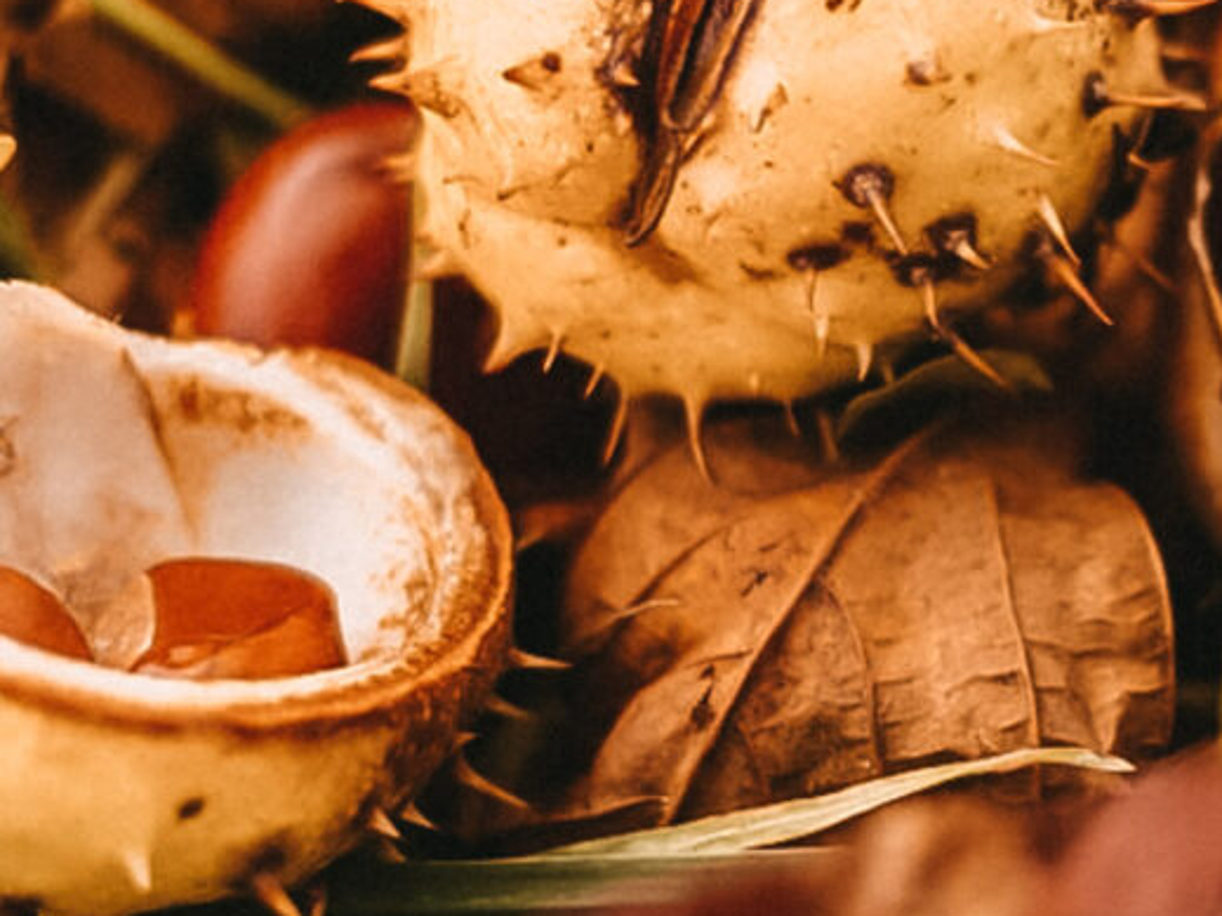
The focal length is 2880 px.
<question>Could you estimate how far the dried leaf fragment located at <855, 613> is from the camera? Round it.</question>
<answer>16 cm, roughly.</answer>
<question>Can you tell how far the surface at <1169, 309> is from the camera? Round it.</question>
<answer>Looks like 17 cm.</answer>
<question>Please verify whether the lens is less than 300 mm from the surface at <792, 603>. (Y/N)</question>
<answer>Y</answer>
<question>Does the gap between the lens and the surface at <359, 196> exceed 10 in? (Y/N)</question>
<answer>N</answer>
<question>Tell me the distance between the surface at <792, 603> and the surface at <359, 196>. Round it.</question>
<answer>It's about 4 cm.</answer>
